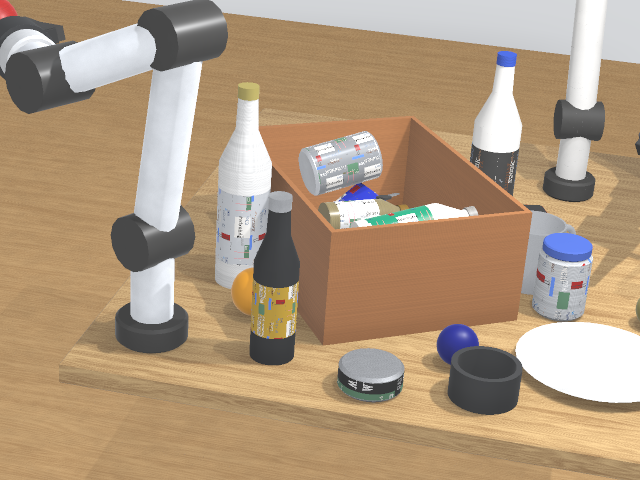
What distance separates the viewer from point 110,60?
5.205 feet

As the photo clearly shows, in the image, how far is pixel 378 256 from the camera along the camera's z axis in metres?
1.79

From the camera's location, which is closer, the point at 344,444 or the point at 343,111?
the point at 344,444

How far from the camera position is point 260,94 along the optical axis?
5.55m

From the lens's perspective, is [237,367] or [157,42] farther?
[237,367]

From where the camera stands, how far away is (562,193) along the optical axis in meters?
2.34

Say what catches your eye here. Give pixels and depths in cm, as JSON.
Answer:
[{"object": "can", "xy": [370, 375], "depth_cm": 168.9}]

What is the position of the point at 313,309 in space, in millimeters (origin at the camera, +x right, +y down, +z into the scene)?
(-9, 96, 1844)

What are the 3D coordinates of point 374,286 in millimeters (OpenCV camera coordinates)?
(74, 63, 1812)

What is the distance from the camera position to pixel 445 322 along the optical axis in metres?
1.88

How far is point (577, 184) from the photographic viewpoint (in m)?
2.33

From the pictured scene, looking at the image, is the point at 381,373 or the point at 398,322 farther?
the point at 398,322

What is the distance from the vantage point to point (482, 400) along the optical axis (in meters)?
1.68

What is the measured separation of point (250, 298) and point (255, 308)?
106 mm

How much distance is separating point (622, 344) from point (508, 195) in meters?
0.26

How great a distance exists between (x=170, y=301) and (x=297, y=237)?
21.3 centimetres

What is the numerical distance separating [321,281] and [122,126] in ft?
11.22

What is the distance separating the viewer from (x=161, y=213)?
5.579 ft
